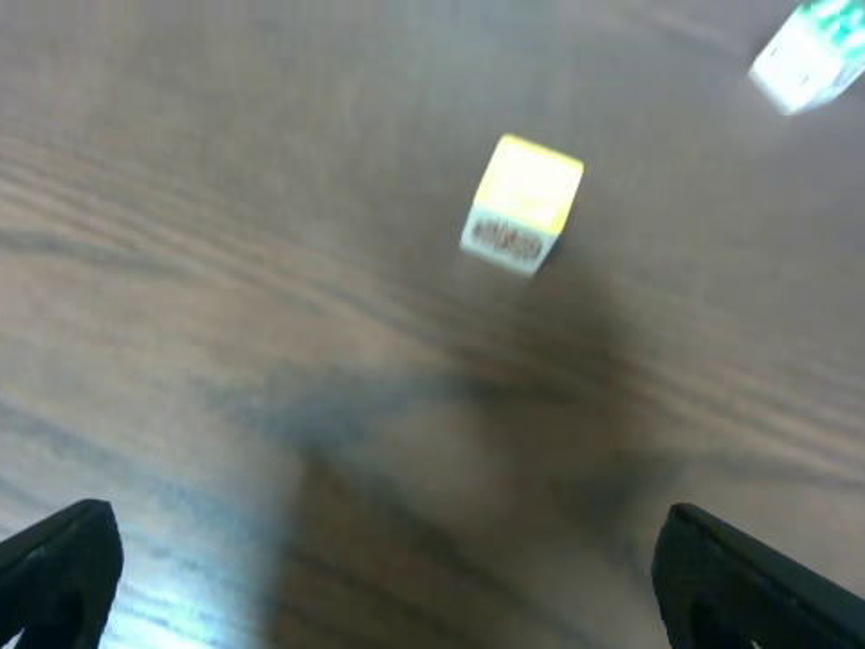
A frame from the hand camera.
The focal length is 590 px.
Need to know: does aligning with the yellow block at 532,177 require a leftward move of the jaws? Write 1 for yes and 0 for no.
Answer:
0
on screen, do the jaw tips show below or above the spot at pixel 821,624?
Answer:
Above.
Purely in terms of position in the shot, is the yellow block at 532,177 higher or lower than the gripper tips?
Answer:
Higher.
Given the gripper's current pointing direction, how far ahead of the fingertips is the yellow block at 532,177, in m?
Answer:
0.123 m.
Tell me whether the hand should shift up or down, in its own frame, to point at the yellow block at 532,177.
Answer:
Up.
